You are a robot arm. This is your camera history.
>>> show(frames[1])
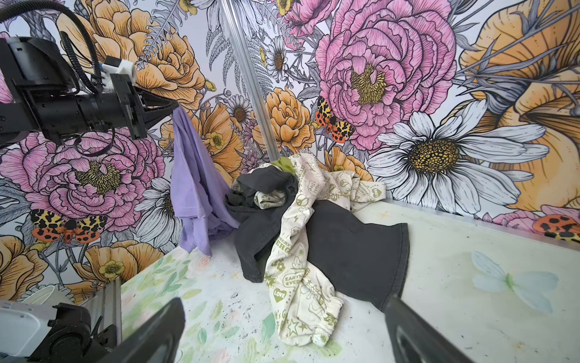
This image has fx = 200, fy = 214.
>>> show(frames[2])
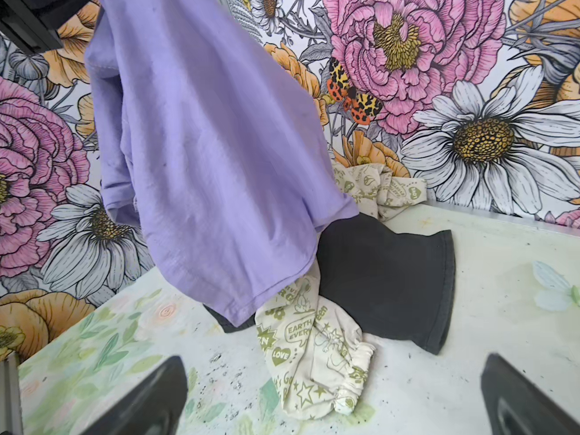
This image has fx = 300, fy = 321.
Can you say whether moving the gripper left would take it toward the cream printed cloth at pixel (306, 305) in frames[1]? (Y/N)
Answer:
N
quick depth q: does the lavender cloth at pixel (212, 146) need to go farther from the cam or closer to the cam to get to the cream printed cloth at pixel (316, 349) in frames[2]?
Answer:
farther
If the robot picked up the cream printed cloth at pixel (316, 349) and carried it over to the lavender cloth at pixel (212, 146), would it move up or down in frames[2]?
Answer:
up
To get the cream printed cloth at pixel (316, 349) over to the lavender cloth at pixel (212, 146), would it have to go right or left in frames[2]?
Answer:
left
